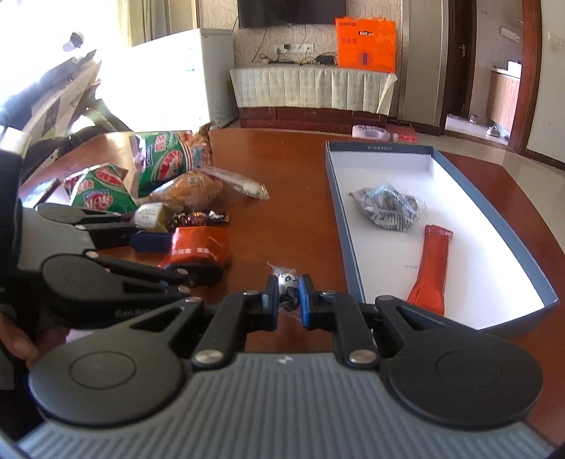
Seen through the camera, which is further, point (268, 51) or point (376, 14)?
point (268, 51)

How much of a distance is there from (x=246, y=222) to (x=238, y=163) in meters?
0.157

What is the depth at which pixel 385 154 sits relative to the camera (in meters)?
0.359

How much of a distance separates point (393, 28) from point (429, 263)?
5.509ft

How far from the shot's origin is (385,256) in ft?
0.741

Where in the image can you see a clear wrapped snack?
(244, 185)

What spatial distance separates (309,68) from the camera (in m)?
1.605

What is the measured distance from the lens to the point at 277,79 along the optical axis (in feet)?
5.633

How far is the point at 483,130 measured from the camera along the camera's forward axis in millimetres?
2278

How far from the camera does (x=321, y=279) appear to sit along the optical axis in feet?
0.709

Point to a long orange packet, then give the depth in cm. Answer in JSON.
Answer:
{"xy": [429, 268], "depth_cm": 19.7}

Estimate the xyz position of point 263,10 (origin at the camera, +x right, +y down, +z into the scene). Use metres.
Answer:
(-0.208, -1.717, 1.684)

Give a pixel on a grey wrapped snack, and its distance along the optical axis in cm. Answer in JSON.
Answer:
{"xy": [387, 207], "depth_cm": 25.1}

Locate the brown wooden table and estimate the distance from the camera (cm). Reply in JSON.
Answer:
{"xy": [290, 226], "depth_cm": 27.6}

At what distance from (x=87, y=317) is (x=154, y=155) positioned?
10.42 inches

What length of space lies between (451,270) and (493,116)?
3445 mm

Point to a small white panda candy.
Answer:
(288, 281)

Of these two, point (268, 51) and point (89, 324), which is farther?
point (268, 51)

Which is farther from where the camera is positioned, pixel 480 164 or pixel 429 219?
pixel 480 164

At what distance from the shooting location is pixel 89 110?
3.333 feet

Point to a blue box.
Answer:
[344, 226]

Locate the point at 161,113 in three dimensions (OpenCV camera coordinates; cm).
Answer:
(-105.2, -85.5, 187.6)

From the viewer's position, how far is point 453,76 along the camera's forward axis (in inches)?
97.86
